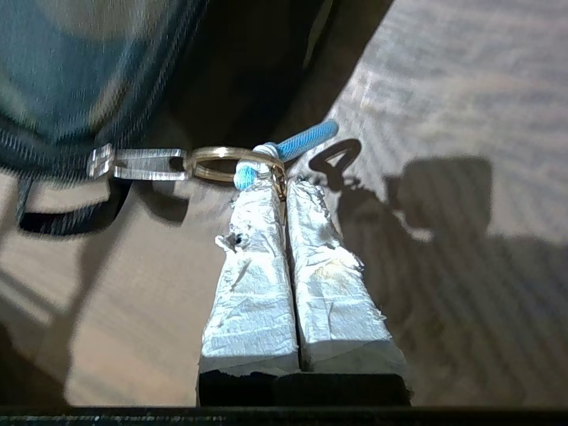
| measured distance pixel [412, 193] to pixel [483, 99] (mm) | 72 |
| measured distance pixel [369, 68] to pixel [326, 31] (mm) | 39 |
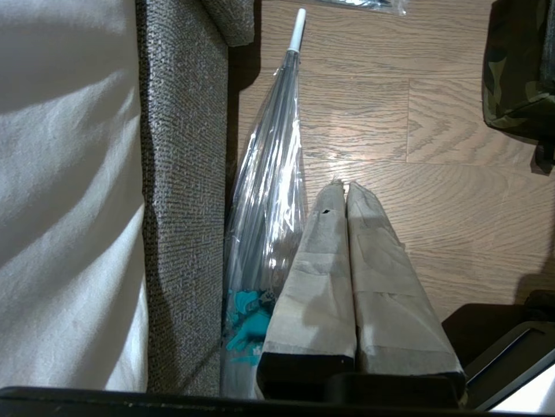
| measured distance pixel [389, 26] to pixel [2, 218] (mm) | 585 |
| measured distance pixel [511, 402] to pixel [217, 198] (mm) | 359 |
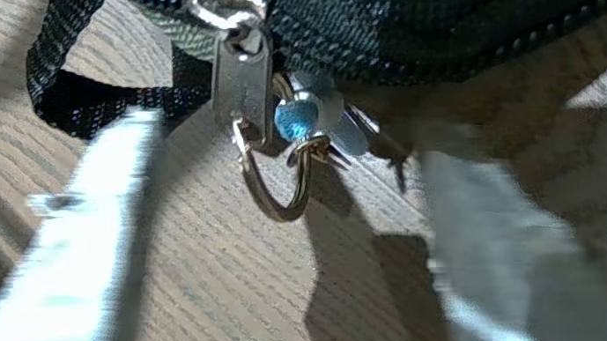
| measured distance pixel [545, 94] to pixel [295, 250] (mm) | 114 |
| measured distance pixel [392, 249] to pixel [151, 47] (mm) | 136 |
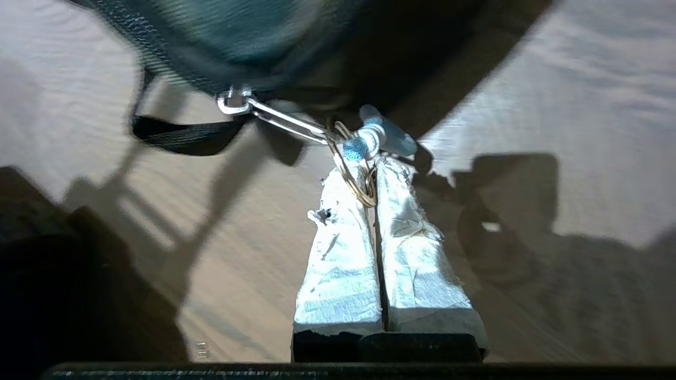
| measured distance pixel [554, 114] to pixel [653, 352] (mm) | 168 |
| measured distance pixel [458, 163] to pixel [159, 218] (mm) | 272 |
